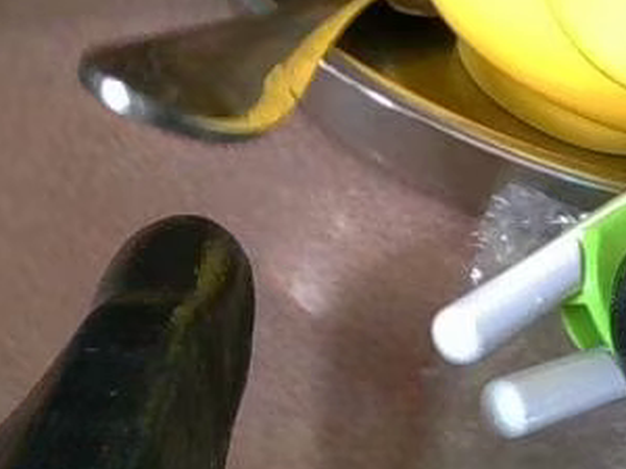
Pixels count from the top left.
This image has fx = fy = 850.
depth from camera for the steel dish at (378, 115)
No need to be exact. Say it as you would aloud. six inches
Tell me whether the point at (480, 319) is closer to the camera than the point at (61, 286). yes
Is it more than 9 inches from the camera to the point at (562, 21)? no
